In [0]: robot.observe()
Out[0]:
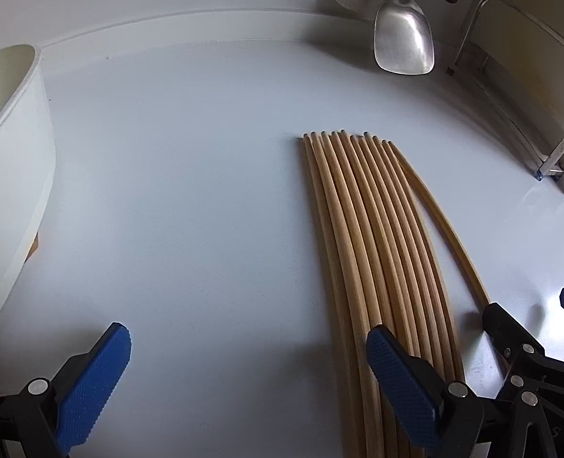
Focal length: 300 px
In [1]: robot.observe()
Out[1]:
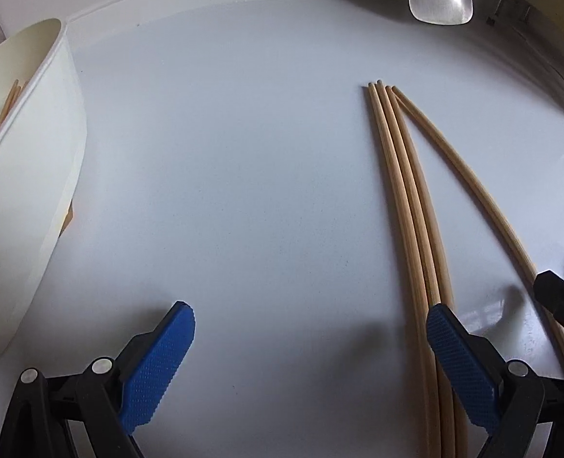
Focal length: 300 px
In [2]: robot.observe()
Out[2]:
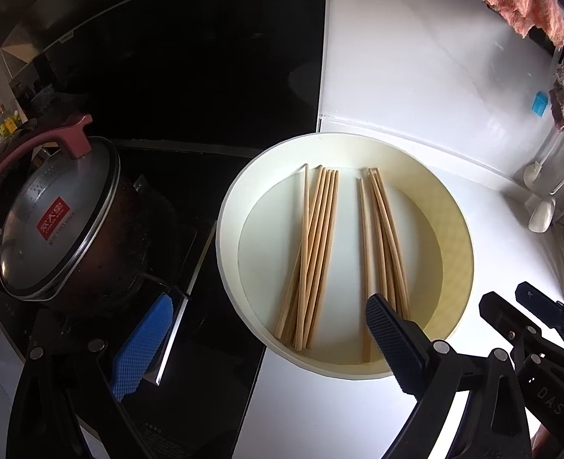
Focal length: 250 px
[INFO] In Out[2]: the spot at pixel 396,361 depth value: 77 mm
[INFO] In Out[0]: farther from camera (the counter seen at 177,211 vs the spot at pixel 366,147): the spot at pixel 366,147
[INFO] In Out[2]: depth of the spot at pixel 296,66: 248 mm
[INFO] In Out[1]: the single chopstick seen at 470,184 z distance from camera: 151 mm
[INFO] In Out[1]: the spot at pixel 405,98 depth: 178 mm
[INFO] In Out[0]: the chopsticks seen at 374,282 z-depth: 146 mm
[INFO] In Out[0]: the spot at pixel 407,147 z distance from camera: 218 mm
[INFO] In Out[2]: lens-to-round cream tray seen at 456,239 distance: 246 mm
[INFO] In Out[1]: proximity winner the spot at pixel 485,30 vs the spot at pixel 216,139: the spot at pixel 216,139
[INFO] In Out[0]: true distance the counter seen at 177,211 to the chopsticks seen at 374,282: 112 mm
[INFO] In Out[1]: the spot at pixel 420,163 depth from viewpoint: 154 mm
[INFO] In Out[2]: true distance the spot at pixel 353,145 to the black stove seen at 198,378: 348 mm
